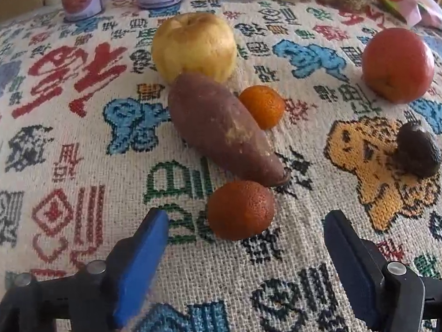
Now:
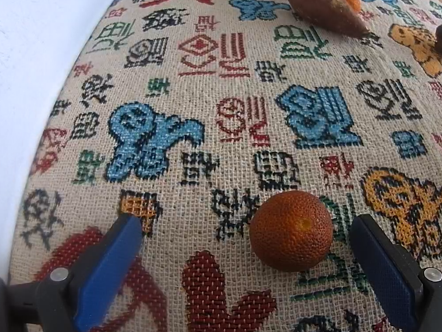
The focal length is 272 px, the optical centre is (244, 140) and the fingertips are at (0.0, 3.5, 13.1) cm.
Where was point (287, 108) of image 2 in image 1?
out of view
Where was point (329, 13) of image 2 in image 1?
[224, 151]
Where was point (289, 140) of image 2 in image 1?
out of view
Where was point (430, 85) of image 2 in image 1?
[376, 252]
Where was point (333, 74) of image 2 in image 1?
[219, 273]
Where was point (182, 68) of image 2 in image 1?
[33, 259]
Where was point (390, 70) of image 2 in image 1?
[314, 244]
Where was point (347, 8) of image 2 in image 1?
[253, 142]
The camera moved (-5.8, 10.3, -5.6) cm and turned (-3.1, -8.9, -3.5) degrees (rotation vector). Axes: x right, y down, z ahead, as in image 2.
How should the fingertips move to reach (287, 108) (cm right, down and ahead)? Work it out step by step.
In image 1: out of view, so can't triangulate
Depth ≈ 15.6 cm
Right of the camera = (x − centre x) × depth ÷ focal length = (287 − 244) × 15.6 ÷ 272 = 2.5 cm
Down from the camera = (y − centre y) × depth ÷ focal length = (108 − 140) × 15.6 ÷ 272 = -1.8 cm
Offset = (right, down, depth) − fingertips = (2.5, -1.8, 15.6) − (0.0, 3.5, 13.1) = (2.5, -5.3, 2.5) cm
Between the fingers? no
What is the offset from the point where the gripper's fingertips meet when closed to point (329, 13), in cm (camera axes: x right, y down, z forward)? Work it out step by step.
In image 1: (224, 151)
Lens distortion: too large to triangulate
Depth ≈ 19.5 cm
Right of the camera ≈ 6.9 cm
Down from the camera ≈ -10.3 cm
Offset = (right, down, depth) − fingertips = (6.9, -10.3, 19.5) − (0.0, 3.5, 13.1) = (6.9, -13.8, 6.4) cm
Between the fingers? no
